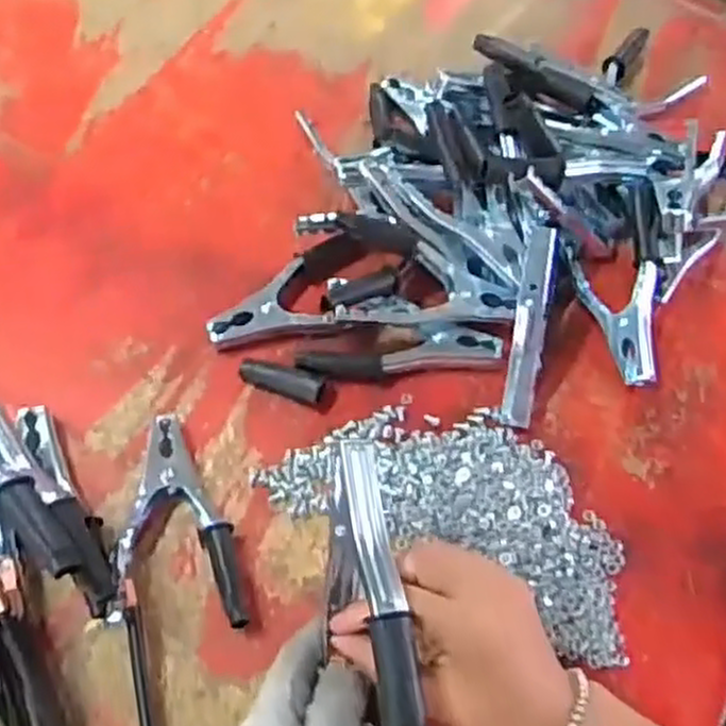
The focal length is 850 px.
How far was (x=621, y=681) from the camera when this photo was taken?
0.531 meters

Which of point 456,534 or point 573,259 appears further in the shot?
point 573,259

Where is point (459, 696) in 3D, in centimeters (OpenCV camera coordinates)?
(4.7, 16.1, 41.9)

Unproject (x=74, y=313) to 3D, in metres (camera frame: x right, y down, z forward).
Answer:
(-0.213, -0.037, 0.631)

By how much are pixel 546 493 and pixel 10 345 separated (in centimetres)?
39.2

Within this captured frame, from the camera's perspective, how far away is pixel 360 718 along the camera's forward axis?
1.378 ft

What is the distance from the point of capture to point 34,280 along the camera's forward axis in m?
0.641

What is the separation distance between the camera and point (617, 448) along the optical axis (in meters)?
0.605

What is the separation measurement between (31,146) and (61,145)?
2.4 cm

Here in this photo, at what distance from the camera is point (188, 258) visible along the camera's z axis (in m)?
0.664

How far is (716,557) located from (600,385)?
0.467 feet

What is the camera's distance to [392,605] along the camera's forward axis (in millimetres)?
405

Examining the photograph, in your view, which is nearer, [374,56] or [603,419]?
[603,419]

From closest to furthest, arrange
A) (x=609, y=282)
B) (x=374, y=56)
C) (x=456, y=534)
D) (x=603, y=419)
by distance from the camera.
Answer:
(x=456, y=534), (x=603, y=419), (x=609, y=282), (x=374, y=56)

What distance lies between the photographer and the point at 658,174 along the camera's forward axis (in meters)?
0.669

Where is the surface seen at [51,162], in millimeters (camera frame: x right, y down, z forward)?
(-257, -166, 699)

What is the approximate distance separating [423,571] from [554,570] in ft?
0.489

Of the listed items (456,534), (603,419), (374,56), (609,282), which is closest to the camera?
(456,534)

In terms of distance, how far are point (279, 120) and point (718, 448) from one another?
0.436 m

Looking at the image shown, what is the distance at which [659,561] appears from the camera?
56.8 centimetres

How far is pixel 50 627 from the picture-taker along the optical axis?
0.529 meters

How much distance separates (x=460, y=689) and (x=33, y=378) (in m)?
0.367

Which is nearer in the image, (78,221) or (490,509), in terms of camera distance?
(490,509)
